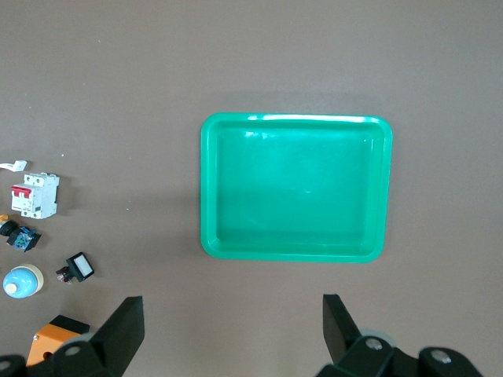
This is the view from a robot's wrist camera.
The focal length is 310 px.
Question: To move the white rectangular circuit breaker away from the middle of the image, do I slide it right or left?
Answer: Left

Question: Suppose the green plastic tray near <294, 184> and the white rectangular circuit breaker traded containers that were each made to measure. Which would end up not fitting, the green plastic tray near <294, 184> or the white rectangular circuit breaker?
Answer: The green plastic tray

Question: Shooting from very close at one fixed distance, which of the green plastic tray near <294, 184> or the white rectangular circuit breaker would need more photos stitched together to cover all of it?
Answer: The green plastic tray

